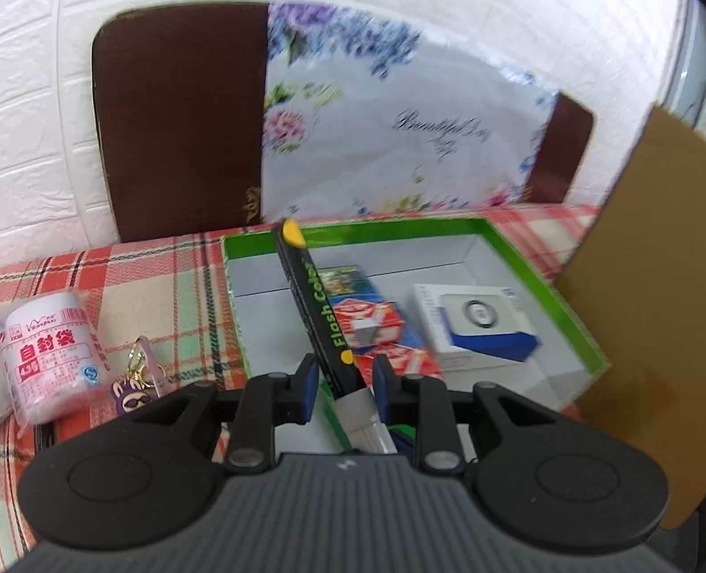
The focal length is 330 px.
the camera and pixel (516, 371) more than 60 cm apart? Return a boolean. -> False
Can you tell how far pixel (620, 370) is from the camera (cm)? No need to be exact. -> 22 cm
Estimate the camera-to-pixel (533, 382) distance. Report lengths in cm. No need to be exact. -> 27 cm
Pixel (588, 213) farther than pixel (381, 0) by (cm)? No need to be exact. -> 40 cm
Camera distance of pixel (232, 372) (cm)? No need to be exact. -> 23 cm
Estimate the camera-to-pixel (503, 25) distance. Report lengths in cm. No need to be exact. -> 32 cm
